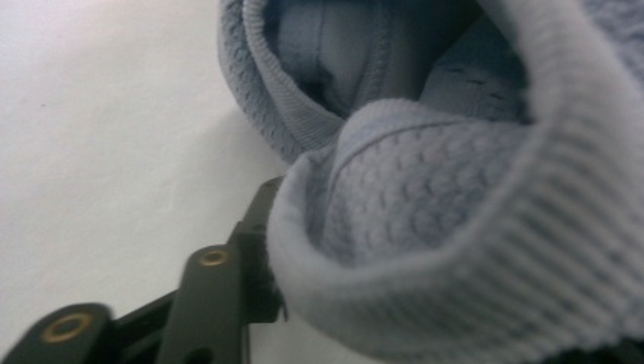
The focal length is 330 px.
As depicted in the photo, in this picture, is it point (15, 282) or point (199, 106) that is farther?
point (199, 106)

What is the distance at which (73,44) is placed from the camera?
12.2 centimetres

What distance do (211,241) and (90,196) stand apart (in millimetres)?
39

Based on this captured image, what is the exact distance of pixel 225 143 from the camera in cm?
12.7

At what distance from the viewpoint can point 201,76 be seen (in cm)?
13.7

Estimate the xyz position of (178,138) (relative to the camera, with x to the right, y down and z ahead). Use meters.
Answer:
(-0.053, -0.016, 0.121)

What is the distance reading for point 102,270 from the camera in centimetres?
9.4

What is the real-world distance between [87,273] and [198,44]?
102mm

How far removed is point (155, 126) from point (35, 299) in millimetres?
63

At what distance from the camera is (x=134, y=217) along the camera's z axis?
0.103m

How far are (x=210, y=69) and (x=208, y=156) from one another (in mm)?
44

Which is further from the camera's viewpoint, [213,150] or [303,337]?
[213,150]

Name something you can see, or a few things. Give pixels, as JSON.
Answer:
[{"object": "shirt", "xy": [424, 228]}]

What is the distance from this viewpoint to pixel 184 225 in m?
0.108

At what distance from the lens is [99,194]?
0.336ft

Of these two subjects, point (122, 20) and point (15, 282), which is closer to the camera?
point (15, 282)

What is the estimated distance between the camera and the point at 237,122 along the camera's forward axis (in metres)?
0.134

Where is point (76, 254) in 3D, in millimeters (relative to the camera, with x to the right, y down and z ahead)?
(-70, 21, 94)
